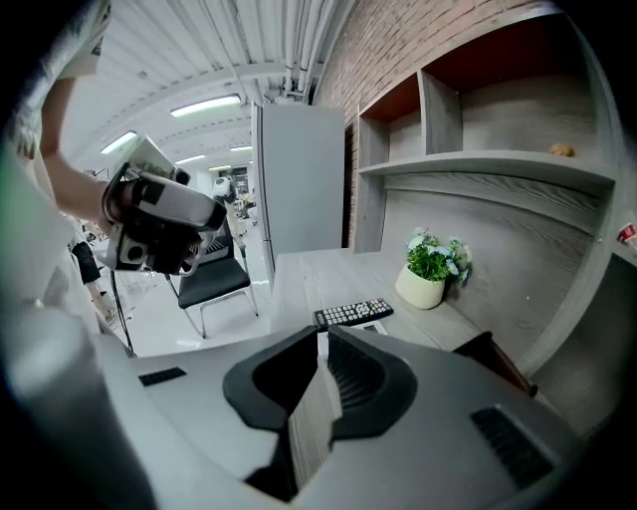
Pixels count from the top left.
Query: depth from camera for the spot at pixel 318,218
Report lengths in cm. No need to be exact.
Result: 96
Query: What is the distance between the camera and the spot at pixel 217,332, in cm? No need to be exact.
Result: 101
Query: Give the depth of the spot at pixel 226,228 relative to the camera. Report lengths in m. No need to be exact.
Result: 1.13
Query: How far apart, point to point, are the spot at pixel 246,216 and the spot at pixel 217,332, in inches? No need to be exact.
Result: 149
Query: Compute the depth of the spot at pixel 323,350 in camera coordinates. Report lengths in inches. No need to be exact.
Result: 10
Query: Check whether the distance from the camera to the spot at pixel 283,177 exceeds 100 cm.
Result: No
